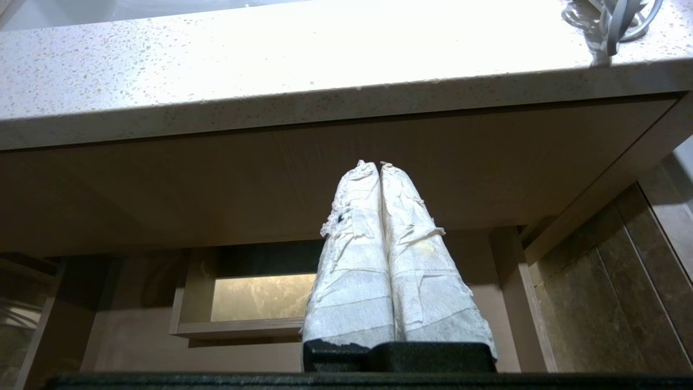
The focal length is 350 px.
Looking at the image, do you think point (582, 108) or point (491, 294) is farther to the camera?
point (491, 294)

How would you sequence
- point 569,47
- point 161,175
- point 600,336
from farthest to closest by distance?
point 600,336
point 161,175
point 569,47

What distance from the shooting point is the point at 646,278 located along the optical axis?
19.40 inches

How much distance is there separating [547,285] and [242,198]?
66.0 cm

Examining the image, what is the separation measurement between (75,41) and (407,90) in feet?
1.026

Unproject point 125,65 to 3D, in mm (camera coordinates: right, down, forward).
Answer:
(-194, -114, 306)

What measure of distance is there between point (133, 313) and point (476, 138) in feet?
2.565

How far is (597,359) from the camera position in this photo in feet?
2.001

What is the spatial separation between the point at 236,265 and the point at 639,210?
0.765 metres

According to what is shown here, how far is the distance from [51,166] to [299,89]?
0.304 metres

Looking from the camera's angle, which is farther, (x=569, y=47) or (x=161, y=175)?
(x=161, y=175)

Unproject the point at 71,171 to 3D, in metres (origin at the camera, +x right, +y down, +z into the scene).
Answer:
(-0.307, -0.026, 0.388)

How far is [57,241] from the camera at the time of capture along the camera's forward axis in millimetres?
575

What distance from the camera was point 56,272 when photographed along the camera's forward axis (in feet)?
2.281

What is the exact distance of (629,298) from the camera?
0.525 metres

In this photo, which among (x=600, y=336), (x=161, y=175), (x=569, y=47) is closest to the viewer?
(x=569, y=47)

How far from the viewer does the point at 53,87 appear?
11.78 inches

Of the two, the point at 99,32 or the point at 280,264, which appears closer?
the point at 99,32

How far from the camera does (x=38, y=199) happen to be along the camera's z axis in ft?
1.444

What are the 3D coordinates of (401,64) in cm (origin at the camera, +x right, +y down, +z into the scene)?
(4.3, -10.6, 28.3)

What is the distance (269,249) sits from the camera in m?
0.835

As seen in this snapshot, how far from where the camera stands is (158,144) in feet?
1.149

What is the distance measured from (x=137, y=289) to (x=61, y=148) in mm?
533
